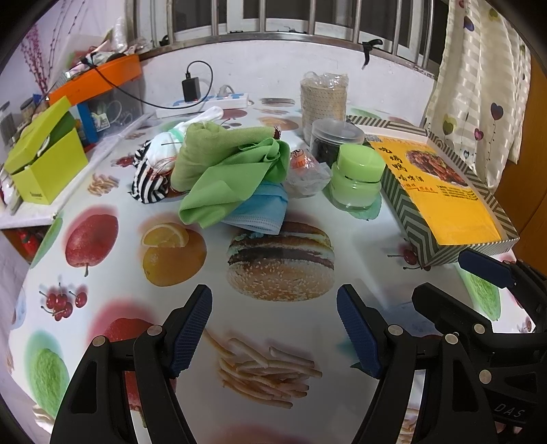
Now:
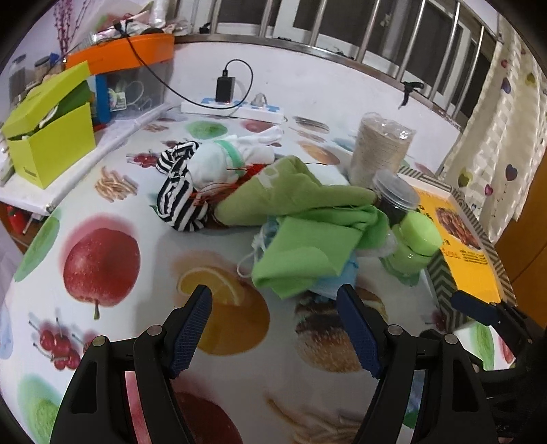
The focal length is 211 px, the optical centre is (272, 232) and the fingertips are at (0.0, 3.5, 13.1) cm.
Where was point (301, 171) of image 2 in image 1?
[203, 128]
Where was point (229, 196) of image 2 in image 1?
[175, 166]
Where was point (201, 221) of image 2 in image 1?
[160, 192]
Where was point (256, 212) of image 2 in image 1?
[192, 172]
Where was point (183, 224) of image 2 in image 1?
[145, 196]
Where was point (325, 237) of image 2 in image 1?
[234, 172]
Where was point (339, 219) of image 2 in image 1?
[249, 158]
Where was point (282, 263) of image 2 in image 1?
[196, 197]
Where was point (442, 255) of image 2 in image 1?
[400, 184]
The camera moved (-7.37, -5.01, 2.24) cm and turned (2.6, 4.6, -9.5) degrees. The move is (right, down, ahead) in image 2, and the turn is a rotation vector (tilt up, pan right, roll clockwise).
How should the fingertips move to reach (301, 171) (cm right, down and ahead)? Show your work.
In image 1: (203, 128)
Lens distortion: too large to triangulate
Estimated depth ≈ 12.9 cm
Right of the camera ≈ 1.8 cm
Down from the camera ≈ -3.9 cm
From the fingertips = (right, down, depth) - fingertips = (1.8, -3.9, 12.9) - (0.0, 3.5, 13.1) = (1.8, -7.4, -0.2) cm
Between the fingers? no
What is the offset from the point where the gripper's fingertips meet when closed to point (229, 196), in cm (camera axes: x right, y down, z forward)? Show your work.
In image 1: (175, 166)
Lens distortion: too large to triangulate
Estimated depth ≈ 17.5 cm
Right of the camera = (x - centre x) · depth / focal length = (229 - 272) · 17.5 / 211 = -3.6 cm
Down from the camera = (y - centre y) · depth / focal length = (196 - 232) · 17.5 / 211 = -3.0 cm
From the fingertips = (right, down, depth) - fingertips = (-3.6, -3.0, 17.5) - (0.0, 3.5, 13.1) = (-3.6, -6.5, 4.4) cm
Between the fingers? no
